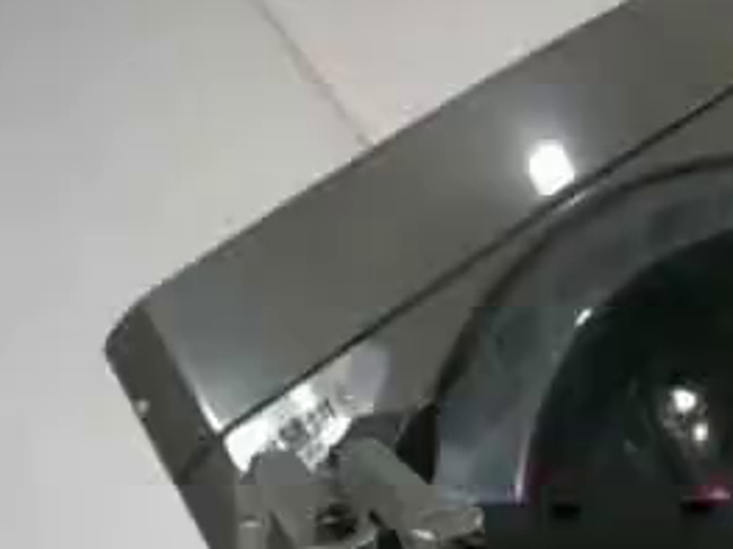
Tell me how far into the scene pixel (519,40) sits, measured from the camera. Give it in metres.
1.903m.
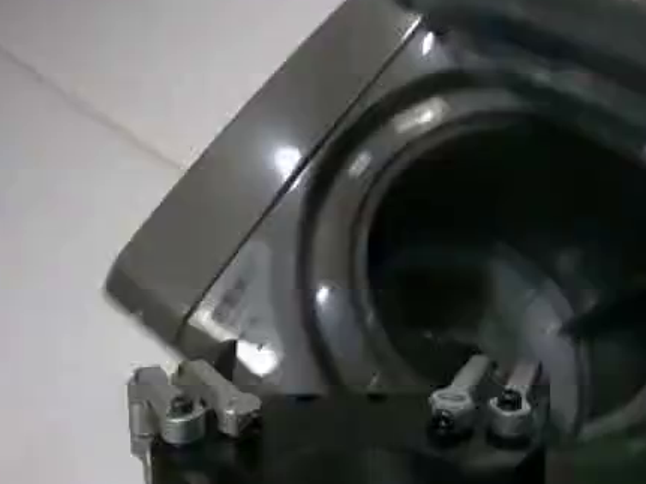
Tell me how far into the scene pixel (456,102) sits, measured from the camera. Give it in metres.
0.670m.
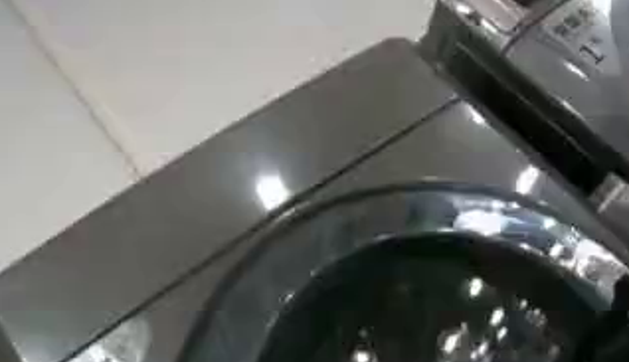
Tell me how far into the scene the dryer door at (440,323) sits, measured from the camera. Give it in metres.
0.725m.
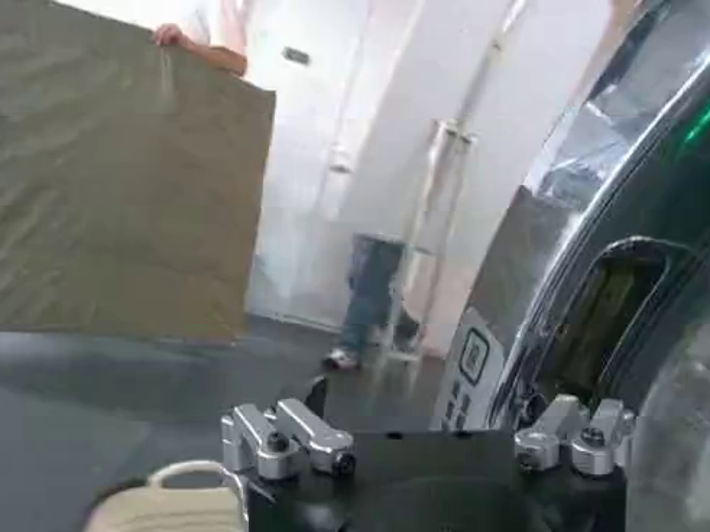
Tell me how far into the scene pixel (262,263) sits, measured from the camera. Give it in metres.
3.133m.
